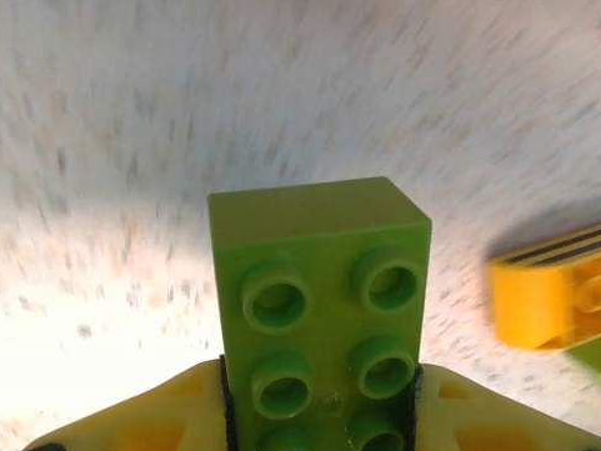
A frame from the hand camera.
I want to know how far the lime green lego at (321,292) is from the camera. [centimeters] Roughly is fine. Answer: It's about 7 cm away.
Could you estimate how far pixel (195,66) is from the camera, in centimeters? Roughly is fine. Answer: Pixel (195,66) sits about 13 cm away.
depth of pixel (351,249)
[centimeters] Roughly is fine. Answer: Looks like 7 cm.
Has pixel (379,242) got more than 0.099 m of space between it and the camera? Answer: No.
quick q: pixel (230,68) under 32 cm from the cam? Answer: Yes.
